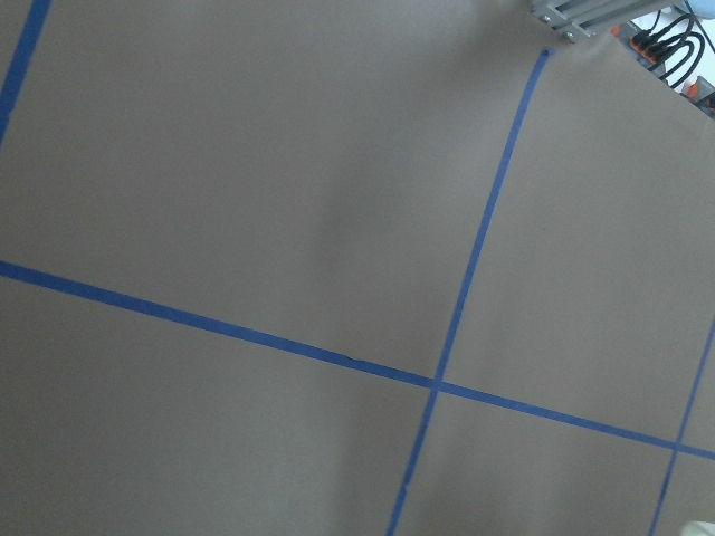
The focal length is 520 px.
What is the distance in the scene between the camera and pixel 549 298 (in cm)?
55.6

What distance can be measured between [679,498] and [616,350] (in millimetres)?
257

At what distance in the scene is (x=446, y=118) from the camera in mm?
481

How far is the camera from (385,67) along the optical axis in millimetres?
450

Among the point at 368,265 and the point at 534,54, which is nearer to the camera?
the point at 368,265

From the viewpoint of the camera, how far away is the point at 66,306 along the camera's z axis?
37.1 cm

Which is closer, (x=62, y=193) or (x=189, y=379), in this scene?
(x=62, y=193)

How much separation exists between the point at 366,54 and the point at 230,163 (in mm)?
151

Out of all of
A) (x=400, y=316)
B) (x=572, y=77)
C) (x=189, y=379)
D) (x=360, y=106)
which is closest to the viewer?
(x=189, y=379)

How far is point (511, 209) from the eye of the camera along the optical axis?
52.3 cm

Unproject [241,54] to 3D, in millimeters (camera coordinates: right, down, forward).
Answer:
(-90, -167, 401)

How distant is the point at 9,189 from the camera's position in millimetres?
349

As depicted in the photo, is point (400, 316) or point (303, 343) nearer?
point (303, 343)

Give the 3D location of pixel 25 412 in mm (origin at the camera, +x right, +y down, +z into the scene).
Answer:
(-237, 101, 368)

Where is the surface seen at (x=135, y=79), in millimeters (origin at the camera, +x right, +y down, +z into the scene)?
(-160, -138, 373)

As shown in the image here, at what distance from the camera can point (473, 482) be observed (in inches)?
21.25

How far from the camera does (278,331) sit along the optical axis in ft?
1.44

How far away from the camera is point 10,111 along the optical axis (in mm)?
345

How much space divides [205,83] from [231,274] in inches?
5.79

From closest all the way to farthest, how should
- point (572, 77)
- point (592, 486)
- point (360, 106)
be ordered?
1. point (360, 106)
2. point (572, 77)
3. point (592, 486)

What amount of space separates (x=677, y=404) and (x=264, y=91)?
0.63 m

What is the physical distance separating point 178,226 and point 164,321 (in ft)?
0.24

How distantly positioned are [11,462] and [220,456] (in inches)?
5.79
